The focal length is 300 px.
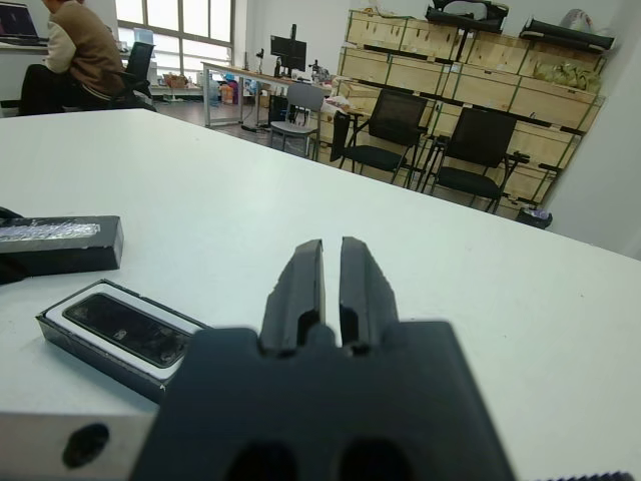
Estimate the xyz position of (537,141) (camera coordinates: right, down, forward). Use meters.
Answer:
(1.655, -0.924, 2.364)

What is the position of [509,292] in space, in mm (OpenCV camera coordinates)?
(221, 43, 367)

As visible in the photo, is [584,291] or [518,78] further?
[518,78]

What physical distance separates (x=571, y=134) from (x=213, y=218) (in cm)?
291.3

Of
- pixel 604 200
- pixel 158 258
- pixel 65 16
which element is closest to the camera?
pixel 158 258

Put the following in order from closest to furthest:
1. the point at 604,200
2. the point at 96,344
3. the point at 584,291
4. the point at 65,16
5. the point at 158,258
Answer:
the point at 96,344, the point at 158,258, the point at 584,291, the point at 65,16, the point at 604,200

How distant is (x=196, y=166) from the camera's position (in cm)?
54.8

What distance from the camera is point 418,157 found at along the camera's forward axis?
8.306 ft

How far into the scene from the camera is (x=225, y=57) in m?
4.64

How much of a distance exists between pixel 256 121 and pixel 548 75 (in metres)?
3.03

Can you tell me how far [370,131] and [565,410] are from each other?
2.50 m

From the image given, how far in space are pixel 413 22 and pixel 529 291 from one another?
285.9 cm

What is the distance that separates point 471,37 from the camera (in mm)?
2323

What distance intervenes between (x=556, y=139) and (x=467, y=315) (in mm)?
2774

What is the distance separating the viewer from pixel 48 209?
329 mm

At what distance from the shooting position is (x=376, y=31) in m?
2.53

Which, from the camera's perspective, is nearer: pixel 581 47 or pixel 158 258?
pixel 158 258

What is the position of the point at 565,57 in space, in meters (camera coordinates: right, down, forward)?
(1.775, -1.509, 2.185)

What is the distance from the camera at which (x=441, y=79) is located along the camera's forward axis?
8.088 feet

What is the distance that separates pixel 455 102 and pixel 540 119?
0.66 meters

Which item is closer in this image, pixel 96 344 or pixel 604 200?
pixel 96 344

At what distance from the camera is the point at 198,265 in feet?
0.97

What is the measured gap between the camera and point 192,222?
1.195 feet
